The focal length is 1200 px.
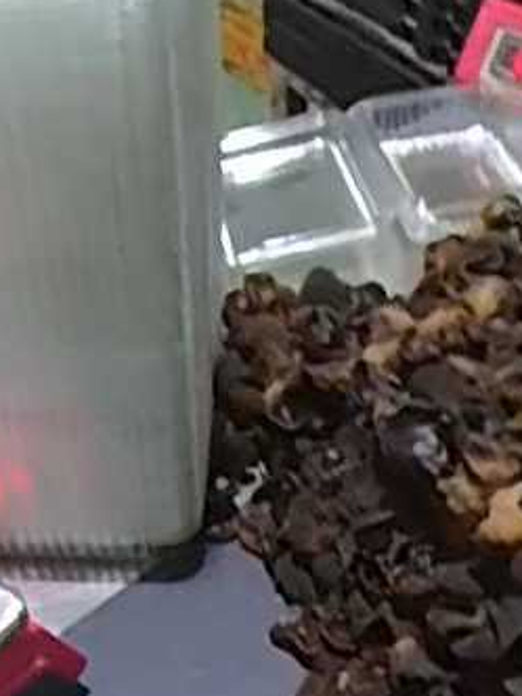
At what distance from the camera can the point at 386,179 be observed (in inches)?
39.91

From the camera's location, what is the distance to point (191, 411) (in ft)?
1.996

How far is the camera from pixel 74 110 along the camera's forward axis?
0.503 m

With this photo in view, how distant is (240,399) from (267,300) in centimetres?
8.4

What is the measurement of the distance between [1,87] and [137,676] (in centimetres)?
31.3

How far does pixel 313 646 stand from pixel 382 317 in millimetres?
200

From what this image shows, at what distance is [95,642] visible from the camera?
0.647 metres

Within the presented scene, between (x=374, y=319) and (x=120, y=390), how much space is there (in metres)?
0.193

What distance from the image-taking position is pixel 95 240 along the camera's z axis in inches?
21.05

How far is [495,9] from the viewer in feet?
3.260

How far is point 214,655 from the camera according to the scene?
2.096 feet

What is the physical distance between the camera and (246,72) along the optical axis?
2602mm

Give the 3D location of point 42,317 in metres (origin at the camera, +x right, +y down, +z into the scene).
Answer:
(-0.101, -0.014, 0.557)

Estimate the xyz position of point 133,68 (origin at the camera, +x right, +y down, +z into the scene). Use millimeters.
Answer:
(-51, -110, 494)

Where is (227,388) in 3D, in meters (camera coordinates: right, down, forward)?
(-0.021, 0.025, 0.741)

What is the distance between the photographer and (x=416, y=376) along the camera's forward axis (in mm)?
654
